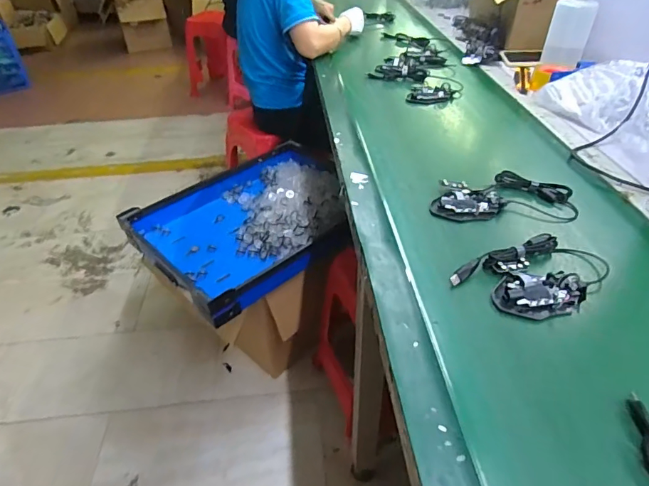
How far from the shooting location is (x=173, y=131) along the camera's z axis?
95.89 inches

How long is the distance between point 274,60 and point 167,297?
0.88 metres

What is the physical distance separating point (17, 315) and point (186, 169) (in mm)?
1005

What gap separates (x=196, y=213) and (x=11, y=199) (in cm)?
128.2

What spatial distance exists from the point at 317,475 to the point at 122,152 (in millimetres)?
1927

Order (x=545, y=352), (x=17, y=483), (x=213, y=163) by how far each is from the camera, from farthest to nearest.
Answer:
(x=213, y=163) → (x=17, y=483) → (x=545, y=352)

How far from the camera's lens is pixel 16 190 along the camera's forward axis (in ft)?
6.74

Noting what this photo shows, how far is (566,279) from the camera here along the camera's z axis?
1.817 feet

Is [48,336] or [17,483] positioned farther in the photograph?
[48,336]

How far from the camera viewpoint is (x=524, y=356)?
50.3 cm

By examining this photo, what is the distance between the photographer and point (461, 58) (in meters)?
1.24

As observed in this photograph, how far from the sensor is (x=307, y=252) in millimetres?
1077

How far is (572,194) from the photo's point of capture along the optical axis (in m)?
0.72

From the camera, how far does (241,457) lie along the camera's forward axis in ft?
3.71

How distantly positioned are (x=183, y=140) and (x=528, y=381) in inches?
88.88

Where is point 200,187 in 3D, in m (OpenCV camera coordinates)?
(-0.368, -0.166, 1.305)

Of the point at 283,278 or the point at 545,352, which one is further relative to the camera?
the point at 283,278

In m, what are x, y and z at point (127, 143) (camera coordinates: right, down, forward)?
(-1.061, -0.539, 2.374)

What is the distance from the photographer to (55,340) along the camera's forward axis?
142.5 centimetres

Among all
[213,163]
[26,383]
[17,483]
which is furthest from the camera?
[213,163]

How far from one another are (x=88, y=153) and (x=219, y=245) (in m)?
1.53

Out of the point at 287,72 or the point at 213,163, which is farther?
the point at 213,163

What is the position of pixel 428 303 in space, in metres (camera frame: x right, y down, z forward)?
(0.132, 0.078, 0.563)
